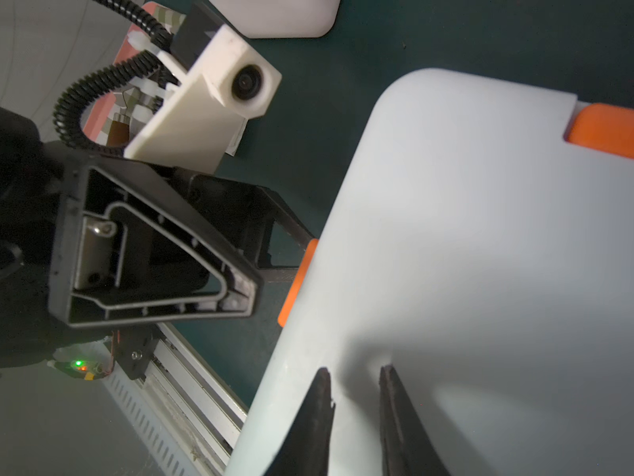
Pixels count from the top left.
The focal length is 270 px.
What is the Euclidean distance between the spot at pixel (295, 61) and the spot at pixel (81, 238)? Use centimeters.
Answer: 29.2
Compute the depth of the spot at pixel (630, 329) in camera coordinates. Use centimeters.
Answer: 6.3
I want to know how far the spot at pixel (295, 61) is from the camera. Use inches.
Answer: 12.7
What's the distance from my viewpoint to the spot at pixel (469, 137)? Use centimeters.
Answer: 9.3
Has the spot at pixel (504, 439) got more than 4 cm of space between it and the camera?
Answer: yep
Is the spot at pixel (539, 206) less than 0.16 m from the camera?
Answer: yep
